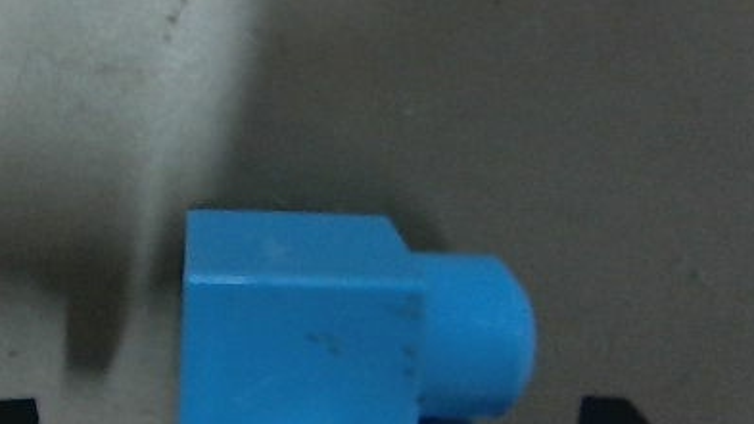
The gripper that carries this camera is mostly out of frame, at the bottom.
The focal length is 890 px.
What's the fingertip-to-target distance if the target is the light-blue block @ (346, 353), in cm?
Around 3.4 centimeters to the light-blue block @ (346, 353).
